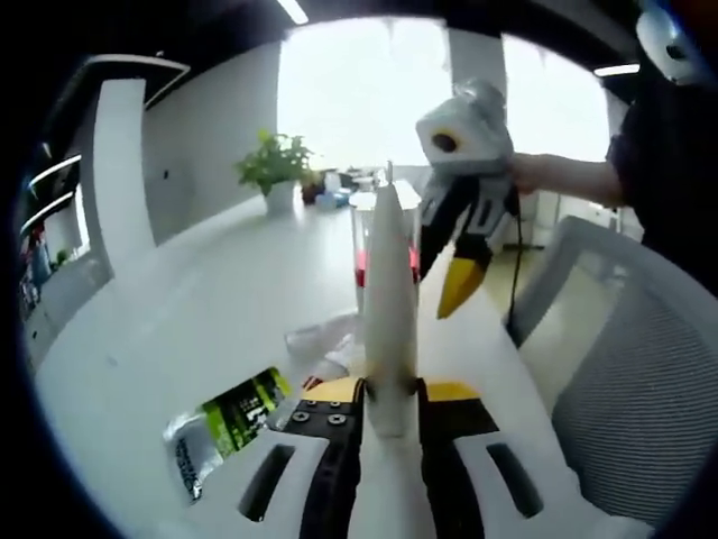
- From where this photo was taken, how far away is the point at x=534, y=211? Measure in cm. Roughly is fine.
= 208
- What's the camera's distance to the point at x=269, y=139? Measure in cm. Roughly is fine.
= 81
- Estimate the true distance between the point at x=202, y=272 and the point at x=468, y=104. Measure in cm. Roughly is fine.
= 57
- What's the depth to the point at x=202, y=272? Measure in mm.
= 430
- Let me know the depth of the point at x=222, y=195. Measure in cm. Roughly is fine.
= 202
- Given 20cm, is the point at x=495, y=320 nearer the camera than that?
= no
